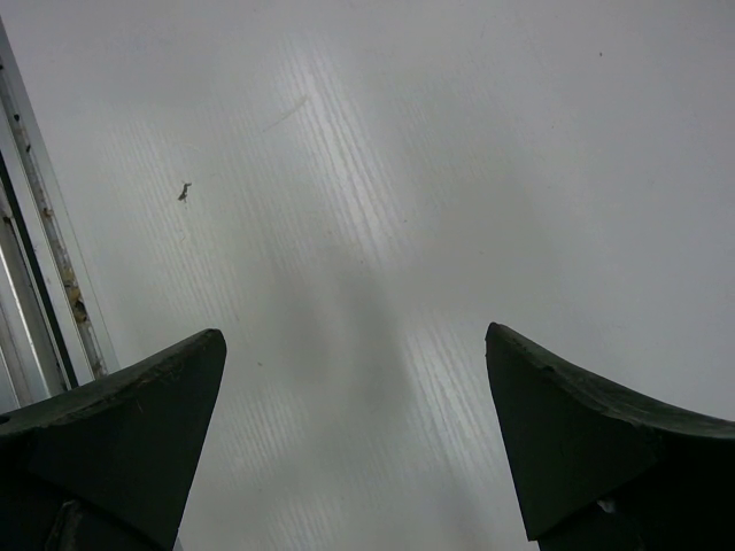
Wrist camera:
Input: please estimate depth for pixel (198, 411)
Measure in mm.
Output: 126 mm
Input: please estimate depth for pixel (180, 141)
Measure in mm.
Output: 280 mm
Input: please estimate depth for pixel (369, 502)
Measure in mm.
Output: 260 mm
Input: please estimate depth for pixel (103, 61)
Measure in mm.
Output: 283 mm
